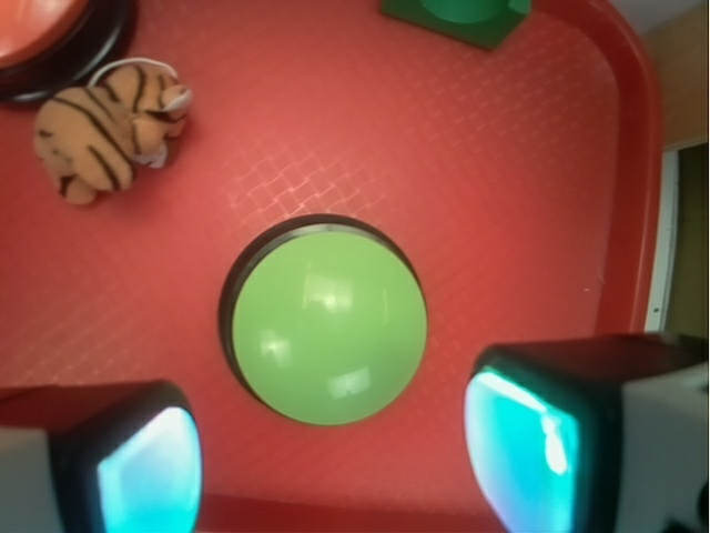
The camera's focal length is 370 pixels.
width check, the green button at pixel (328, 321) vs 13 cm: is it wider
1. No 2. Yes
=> 1.
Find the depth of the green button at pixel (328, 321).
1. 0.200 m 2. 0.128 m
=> 2.
